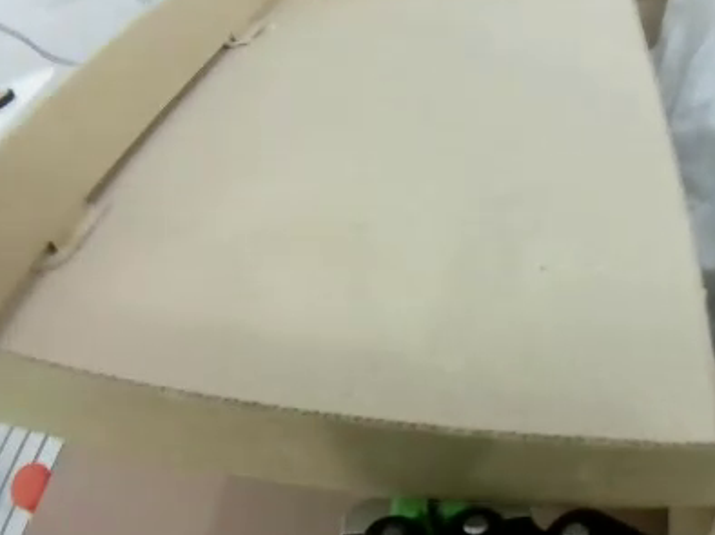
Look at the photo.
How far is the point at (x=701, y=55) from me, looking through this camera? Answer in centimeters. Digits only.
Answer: 29
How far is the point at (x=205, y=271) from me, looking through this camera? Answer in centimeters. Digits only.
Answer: 18
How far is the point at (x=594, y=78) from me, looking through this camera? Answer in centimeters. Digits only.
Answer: 21
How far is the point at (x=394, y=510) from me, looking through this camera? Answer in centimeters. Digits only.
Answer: 11
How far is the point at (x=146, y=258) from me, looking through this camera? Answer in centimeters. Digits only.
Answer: 19
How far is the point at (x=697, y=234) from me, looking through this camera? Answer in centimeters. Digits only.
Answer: 24
